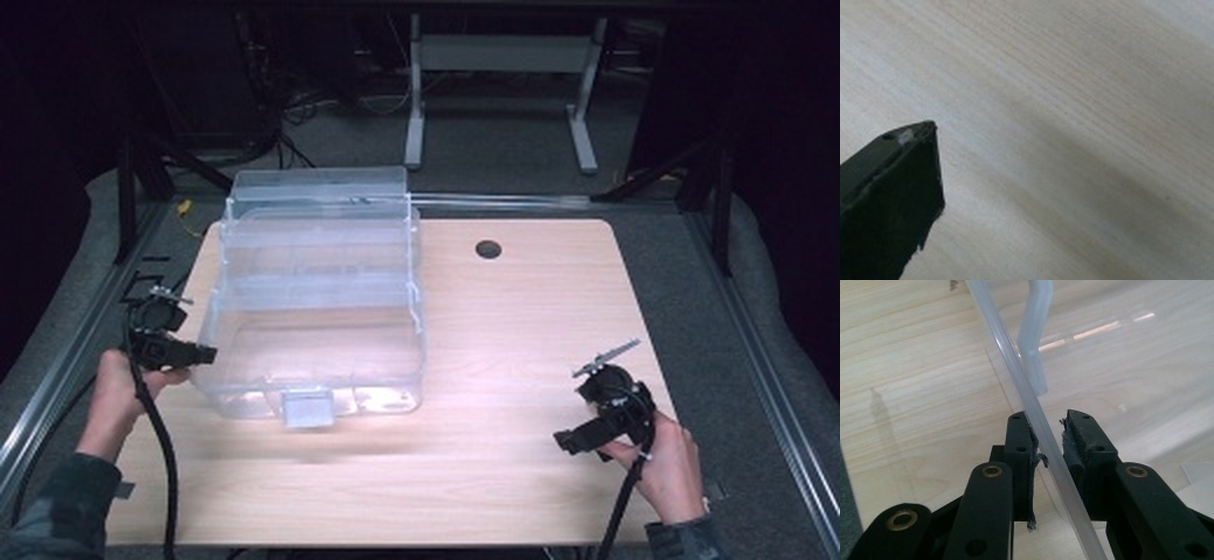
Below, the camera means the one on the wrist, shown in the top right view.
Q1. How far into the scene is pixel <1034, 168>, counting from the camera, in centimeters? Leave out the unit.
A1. 15

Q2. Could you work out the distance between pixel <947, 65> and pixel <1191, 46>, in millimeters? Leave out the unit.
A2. 91

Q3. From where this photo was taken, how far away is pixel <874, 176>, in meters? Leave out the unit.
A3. 0.07

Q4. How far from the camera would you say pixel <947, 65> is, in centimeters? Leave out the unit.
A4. 15

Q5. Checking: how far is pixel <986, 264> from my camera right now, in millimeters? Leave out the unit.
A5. 152

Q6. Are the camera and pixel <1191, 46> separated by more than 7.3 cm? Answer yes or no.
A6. Yes.

